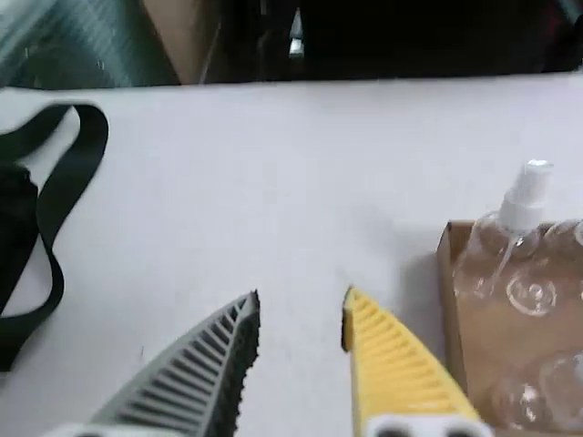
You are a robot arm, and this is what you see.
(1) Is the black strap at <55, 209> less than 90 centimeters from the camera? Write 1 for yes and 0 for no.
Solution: 1
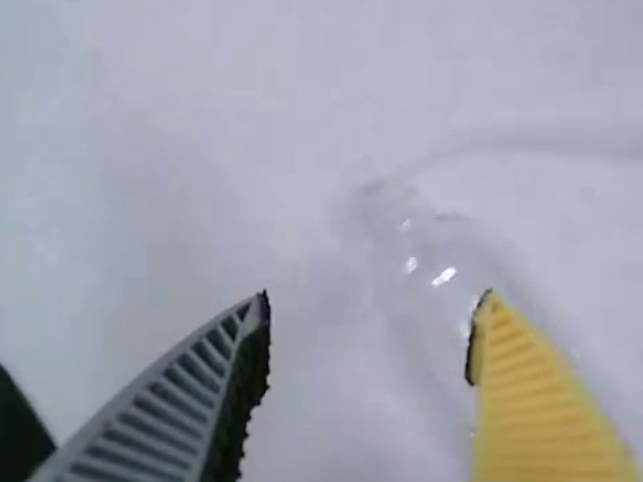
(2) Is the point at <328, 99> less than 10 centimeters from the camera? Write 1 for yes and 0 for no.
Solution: 0
